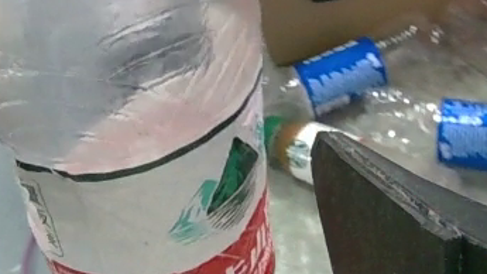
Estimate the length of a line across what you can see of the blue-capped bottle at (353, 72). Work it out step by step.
Physical size ≈ 4.8 cm
Edges: (343, 46), (362, 93)
Size in pixels = √((362 - 343)² + (93 - 46)²) = 51 px
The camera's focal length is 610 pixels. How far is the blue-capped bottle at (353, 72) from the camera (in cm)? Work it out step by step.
Depth = focal length × physical size / size in pixels = 610 × 4.8 / 51 = 57.4 cm
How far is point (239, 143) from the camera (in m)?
0.135
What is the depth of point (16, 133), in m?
0.128
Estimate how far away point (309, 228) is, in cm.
52.0
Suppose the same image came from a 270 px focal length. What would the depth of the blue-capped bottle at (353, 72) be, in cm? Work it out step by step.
Depth = focal length × physical size / size in pixels = 270 × 4.8 / 51 = 25.4 cm
